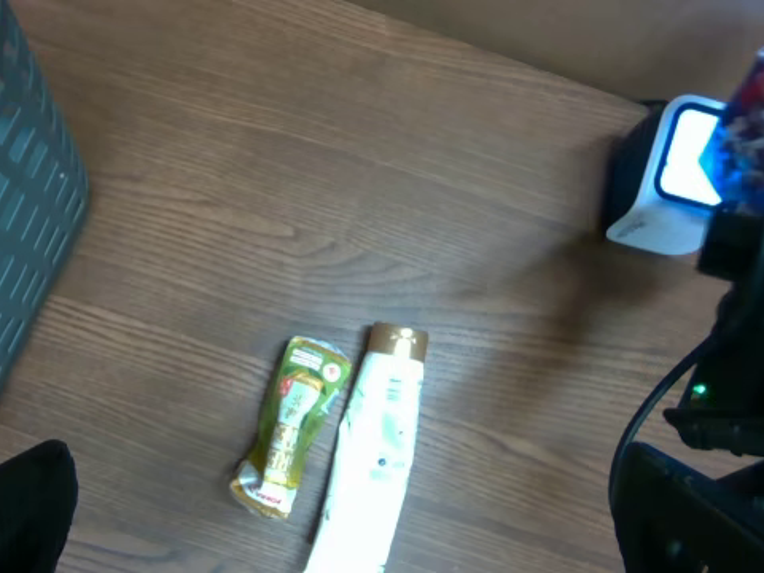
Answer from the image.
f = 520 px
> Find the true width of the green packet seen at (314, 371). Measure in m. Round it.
0.05 meters
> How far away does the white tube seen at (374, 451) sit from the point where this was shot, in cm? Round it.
41 centimeters
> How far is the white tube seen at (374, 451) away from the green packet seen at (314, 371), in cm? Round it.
8 centimeters
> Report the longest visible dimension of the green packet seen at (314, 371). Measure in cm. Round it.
14 centimeters
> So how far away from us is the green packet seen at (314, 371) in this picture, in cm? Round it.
40 centimeters
